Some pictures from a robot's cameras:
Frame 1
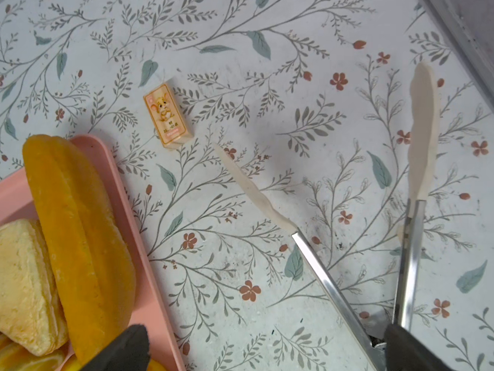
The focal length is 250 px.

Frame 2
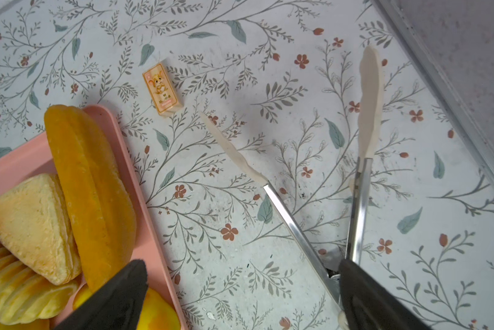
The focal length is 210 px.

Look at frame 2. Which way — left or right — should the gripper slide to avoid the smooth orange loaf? Right.
